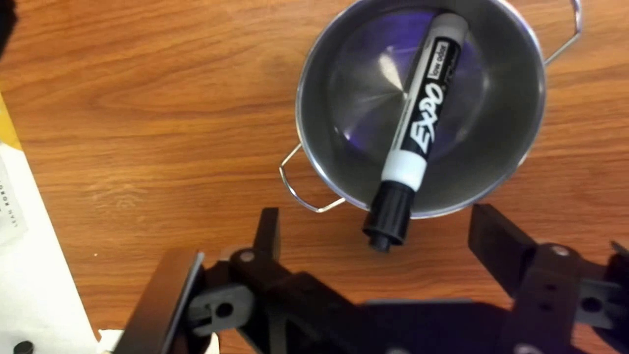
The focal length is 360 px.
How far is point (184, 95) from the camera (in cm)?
24.2
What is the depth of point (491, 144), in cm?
17.4
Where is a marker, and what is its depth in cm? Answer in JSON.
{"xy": [385, 226], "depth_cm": 14.2}
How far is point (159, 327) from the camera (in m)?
0.081
